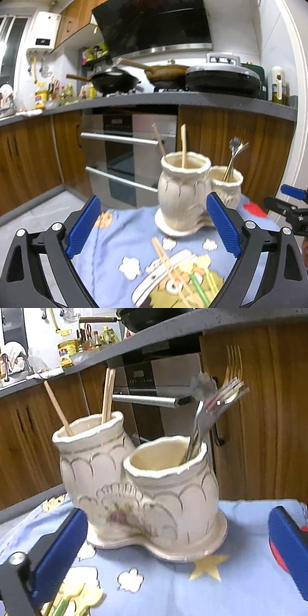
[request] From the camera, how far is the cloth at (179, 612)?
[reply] 18 cm.
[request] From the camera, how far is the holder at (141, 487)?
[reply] 20 cm.
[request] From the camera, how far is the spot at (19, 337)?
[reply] 148 cm.
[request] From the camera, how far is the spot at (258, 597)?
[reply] 17 cm.
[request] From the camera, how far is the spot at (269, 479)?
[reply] 41 cm.
